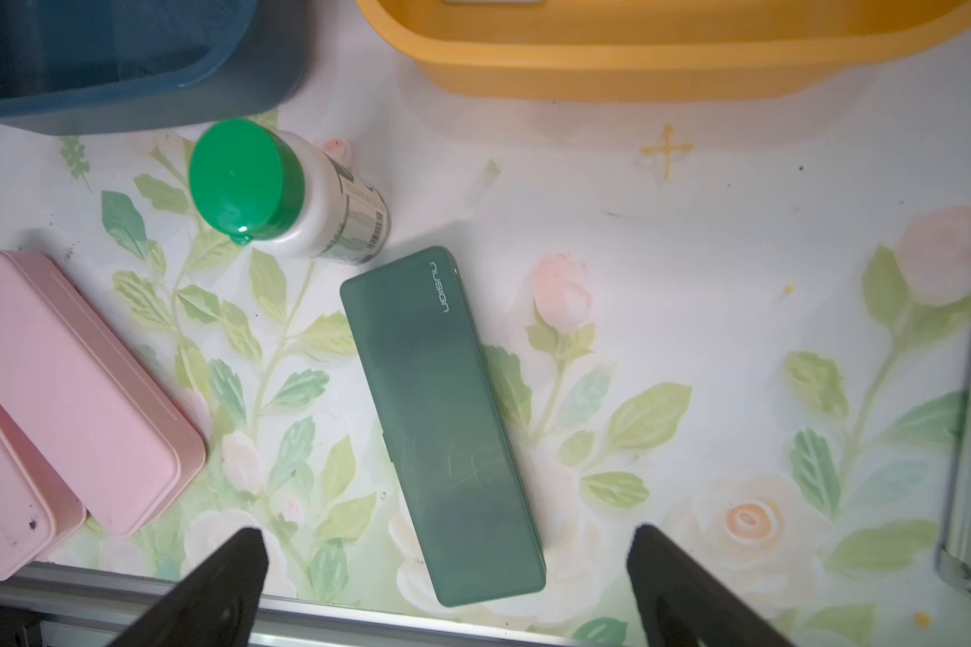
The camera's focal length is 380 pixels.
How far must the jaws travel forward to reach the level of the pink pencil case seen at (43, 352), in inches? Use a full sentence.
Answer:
For the fingertips to be even with the pink pencil case seen at (43, 352), the arm must advance 6.3 in.
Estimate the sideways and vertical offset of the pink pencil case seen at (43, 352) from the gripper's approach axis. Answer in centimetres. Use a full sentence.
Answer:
To center the pink pencil case seen at (43, 352) on the tool axis, the gripper moves 28.0 cm to the left and 4.5 cm down.
